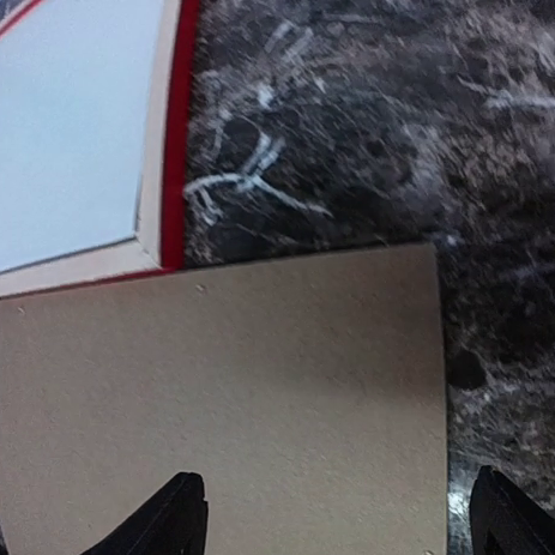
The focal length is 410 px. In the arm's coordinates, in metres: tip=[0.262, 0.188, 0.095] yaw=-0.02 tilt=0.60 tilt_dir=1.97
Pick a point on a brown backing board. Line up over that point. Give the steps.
Brown backing board: pixel (284, 380)
Going straight down, the gripper lands at: (389, 426)
Offset right in the picture: about -0.048 m
Offset up in the picture: about 0.019 m
Picture right, in the arm's axes = (cos(yaw), sin(yaw)) = (cos(-0.02), sin(-0.02)) = (1.000, -0.020)
Picture up, in the arm's axes = (-sin(yaw), cos(yaw)) = (0.020, 1.000)
Move = offset right * picture right + offset up * picture up = -0.048 * (1.000, -0.020) + 0.019 * (0.020, 1.000) = (-0.048, 0.020) m
Target = tip + move = (0.262, 0.188) + (-0.048, 0.020) = (0.214, 0.208) m
Distance to move = sqrt((-0.048)^2 + 0.020^2) = 0.052 m
Lined up before moving (within 0.02 m)? 0.052 >= 0.02, so no
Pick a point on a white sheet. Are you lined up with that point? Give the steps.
White sheet: pixel (55, 96)
Going straight down, the gripper lands at: (389, 426)
Offset right in the picture: about -0.254 m
Offset up in the picture: about 0.223 m
Picture right, in the arm's axes = (cos(yaw), sin(yaw)) = (cos(-0.02), sin(-0.02)) = (1.000, -0.020)
Picture up, in the arm's axes = (-sin(yaw), cos(yaw)) = (0.020, 1.000)
Move = offset right * picture right + offset up * picture up = -0.254 * (1.000, -0.020) + 0.223 * (0.020, 1.000) = (-0.250, 0.228) m
Target = tip + move = (0.262, 0.188) + (-0.250, 0.228) = (0.012, 0.416) m
Distance to move = sqrt((-0.250)^2 + 0.228^2) = 0.338 m
Lined up (within 0.02 m)? 0.338 >= 0.02, so no
